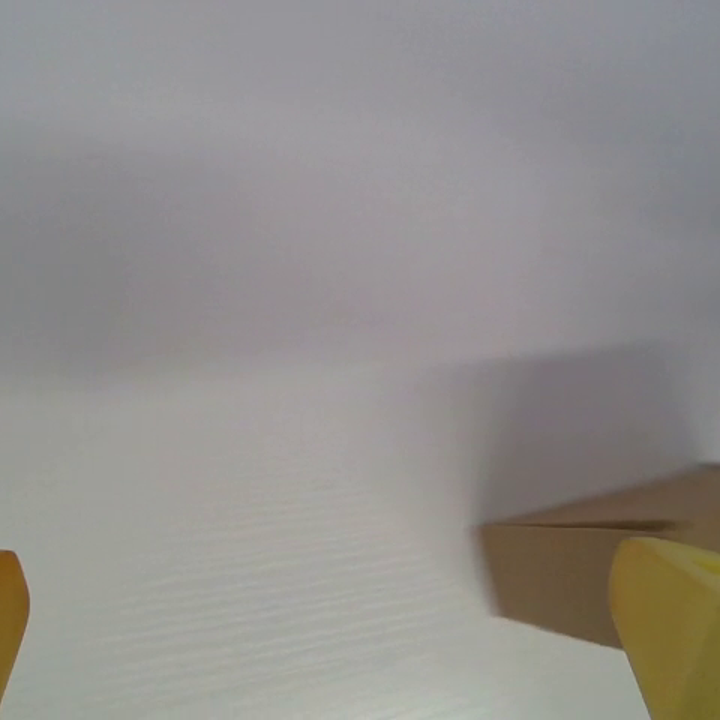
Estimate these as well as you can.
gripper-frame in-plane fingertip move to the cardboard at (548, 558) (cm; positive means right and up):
[9.9, -10.5]
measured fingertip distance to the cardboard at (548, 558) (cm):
18.2
